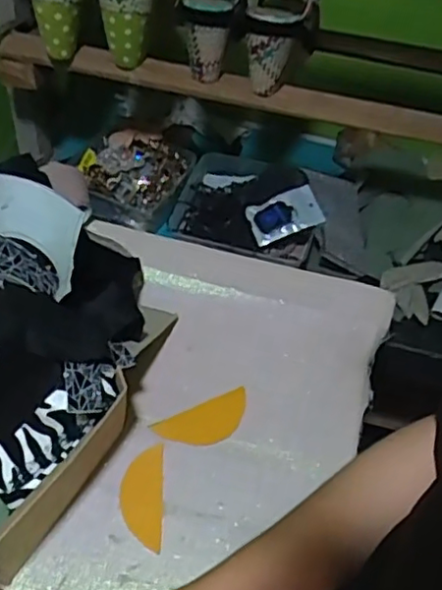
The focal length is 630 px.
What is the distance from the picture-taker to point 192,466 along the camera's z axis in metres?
0.600

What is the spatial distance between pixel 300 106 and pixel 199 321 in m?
0.285

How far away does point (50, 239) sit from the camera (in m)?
0.613

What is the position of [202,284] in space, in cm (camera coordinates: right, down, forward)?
(-2.1, -1.1, 73.4)

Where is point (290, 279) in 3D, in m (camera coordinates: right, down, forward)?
(0.079, -0.016, 0.744)

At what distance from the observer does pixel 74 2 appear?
727mm

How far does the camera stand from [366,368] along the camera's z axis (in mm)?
698

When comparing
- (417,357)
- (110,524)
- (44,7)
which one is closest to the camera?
(110,524)

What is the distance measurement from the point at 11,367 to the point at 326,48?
61.3cm

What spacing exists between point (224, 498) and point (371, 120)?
45.2 centimetres

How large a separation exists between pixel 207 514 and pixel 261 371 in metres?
0.169

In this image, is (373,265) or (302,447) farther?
(373,265)

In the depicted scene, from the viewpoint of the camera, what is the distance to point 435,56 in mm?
861

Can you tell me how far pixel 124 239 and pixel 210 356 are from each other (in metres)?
0.178

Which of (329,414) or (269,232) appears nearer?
(329,414)

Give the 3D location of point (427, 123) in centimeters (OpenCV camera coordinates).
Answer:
(23.3, -19.1, 76.0)

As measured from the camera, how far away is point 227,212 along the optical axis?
0.922m

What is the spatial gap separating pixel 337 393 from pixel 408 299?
27.7 cm

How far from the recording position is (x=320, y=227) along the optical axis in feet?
2.939

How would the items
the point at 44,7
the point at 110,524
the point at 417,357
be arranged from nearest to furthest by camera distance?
the point at 110,524
the point at 44,7
the point at 417,357

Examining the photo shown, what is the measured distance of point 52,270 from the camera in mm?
620

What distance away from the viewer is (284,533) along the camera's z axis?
39.4 cm

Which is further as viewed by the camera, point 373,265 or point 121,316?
point 373,265
